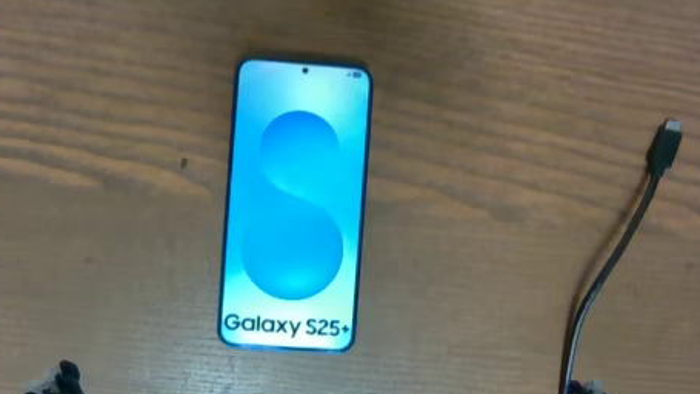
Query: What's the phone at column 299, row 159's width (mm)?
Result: 75 mm
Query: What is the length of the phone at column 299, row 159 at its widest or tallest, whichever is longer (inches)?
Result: 6.1 in
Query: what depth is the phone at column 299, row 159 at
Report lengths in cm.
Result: 27.2 cm
